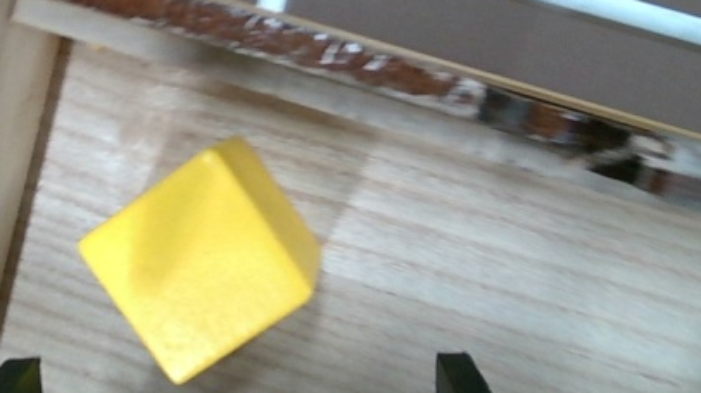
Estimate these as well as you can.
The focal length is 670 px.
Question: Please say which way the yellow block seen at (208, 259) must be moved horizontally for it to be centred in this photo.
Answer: right

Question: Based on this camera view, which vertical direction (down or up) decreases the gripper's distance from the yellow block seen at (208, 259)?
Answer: up

